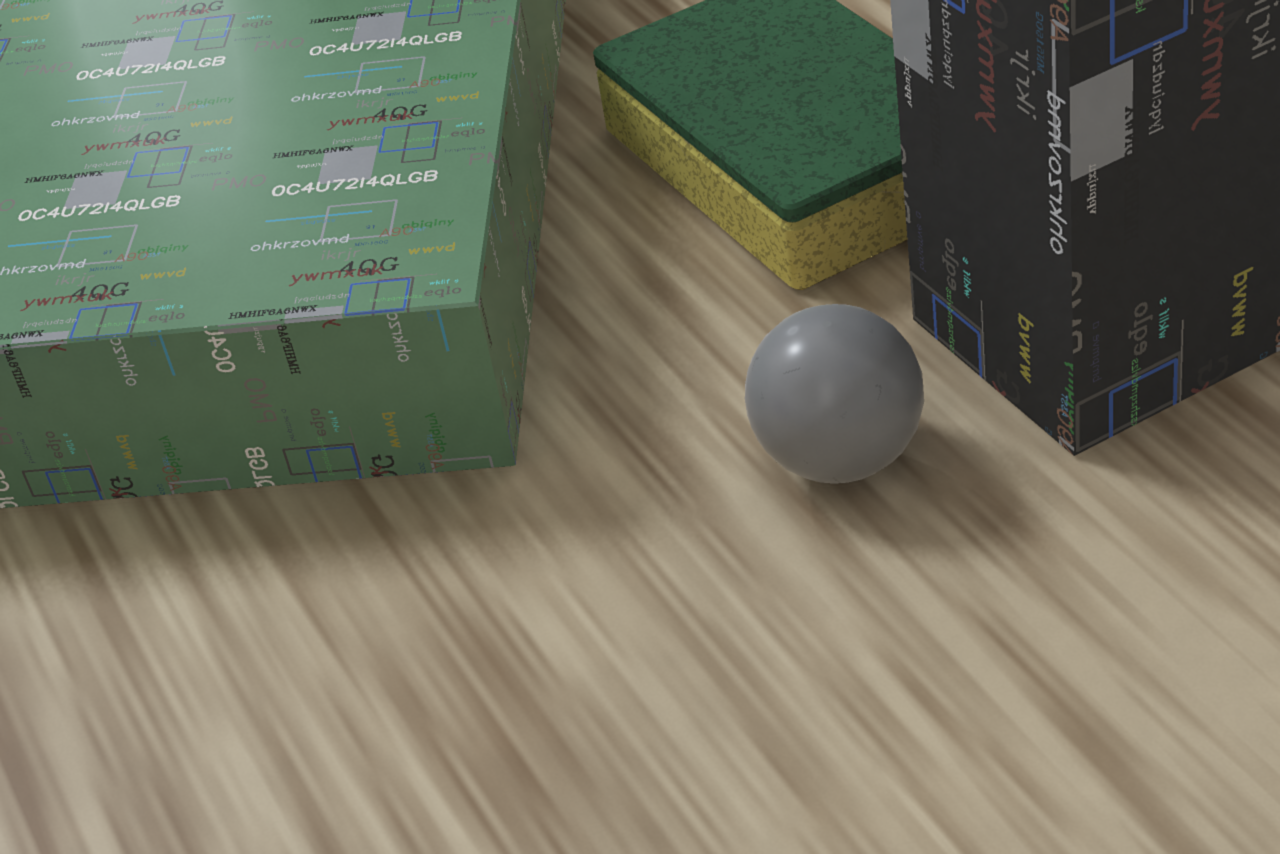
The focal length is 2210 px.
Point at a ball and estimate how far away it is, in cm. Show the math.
Location: (834, 393)
Endpoints: (834, 304), (834, 483)
Apparent size = 483 - 304 = 179 px
True size ≈ 4.2 cm
Distance from the camera = focal length * true size / apparent size = 2210 * 4.2 / 179 = 51.9 cm
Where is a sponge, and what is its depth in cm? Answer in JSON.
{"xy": [768, 126], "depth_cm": 60.4}
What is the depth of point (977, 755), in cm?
46.7
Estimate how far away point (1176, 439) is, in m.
0.531
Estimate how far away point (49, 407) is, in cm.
54.8
